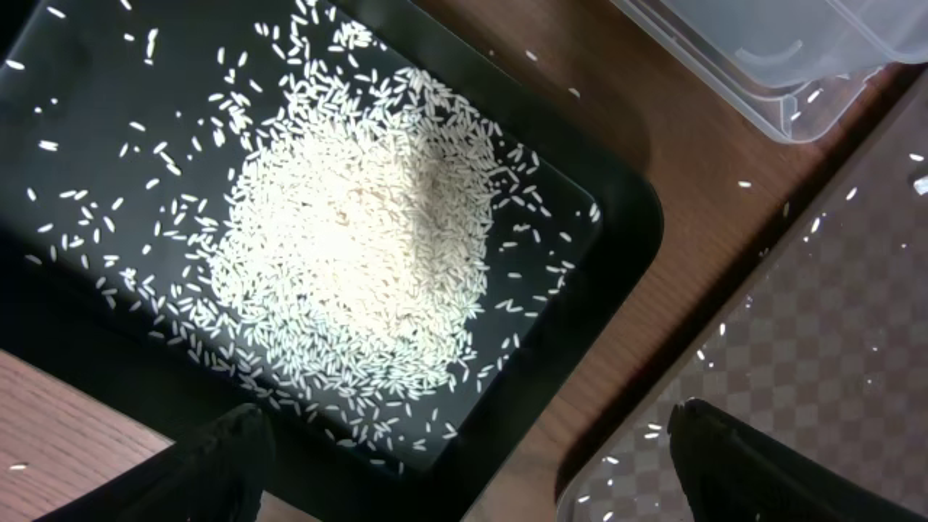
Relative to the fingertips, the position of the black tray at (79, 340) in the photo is higher.
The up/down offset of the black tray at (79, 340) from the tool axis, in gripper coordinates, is 4.2 centimetres down.
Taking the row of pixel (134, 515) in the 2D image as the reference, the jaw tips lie above it.
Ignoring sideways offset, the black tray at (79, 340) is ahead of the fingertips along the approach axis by 8.8 centimetres.
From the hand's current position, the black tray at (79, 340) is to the left.
